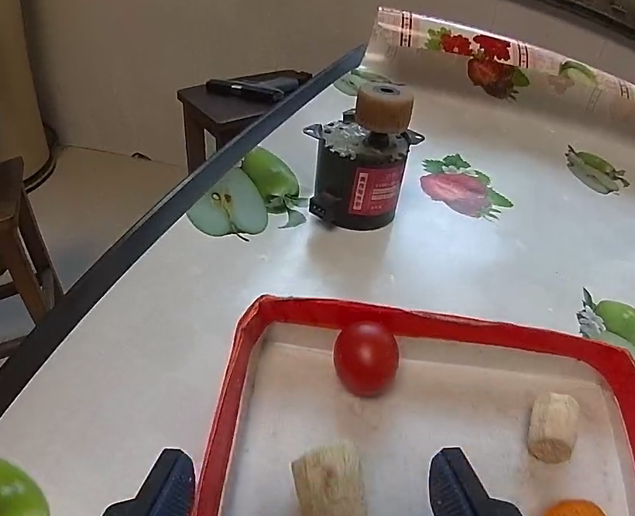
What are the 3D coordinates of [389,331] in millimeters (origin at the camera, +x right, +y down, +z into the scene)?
(35, 34, 224)

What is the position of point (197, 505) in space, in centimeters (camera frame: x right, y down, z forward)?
(-4.1, 8.2, 14.1)

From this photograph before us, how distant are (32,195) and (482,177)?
5.812 ft

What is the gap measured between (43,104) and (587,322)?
2.129 metres

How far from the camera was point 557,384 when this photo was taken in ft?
0.744

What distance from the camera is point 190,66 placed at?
1.486 meters

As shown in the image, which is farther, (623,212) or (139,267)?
(623,212)

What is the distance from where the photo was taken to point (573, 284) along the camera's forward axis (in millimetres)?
295

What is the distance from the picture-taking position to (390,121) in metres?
0.272

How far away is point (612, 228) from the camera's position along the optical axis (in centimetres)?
35.8

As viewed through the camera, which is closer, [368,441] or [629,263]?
[368,441]

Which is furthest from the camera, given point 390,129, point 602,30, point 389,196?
point 602,30

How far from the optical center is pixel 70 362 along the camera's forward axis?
19.3cm

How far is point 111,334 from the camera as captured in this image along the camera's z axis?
0.210m

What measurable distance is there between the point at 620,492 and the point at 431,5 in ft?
4.125

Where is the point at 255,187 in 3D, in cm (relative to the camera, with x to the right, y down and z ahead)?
(-4.1, -4.7, 31.1)

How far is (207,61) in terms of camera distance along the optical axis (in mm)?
1457

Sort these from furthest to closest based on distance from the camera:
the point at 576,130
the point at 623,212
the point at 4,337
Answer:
the point at 4,337, the point at 576,130, the point at 623,212

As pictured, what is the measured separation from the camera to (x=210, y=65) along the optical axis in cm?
146.3

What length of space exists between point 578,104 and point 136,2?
143.8 centimetres

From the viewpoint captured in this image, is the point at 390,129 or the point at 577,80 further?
the point at 577,80

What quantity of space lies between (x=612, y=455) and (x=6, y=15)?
1.914m

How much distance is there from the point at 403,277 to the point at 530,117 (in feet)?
1.134
